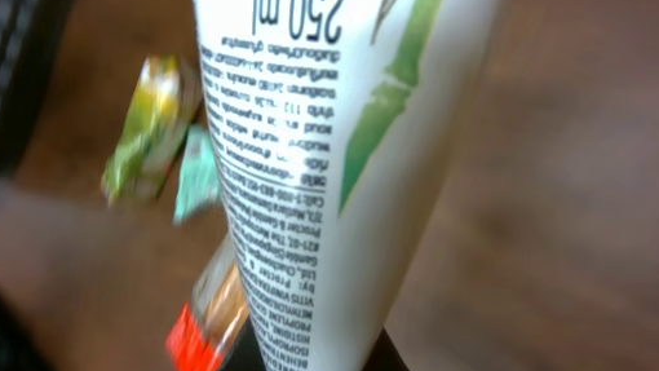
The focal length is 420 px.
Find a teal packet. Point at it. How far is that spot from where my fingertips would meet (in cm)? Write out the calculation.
Where the fingertips would meet: at (310, 313), depth ≈ 9.5 cm
Teal packet: at (199, 191), depth ≈ 37.3 cm
Forward = object depth − fingertip depth = 37.3 − 9.5 = 27.8 cm
Right of the fingertips ≈ -9.9 cm
Down from the fingertips ≈ -0.6 cm
Distance = √(forward² + right² + down²) = √(27.8² + (-9.9)² + (-0.6)²) = 29.5 cm
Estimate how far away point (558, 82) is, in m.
0.282
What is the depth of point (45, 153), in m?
0.527
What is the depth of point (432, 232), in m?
0.306
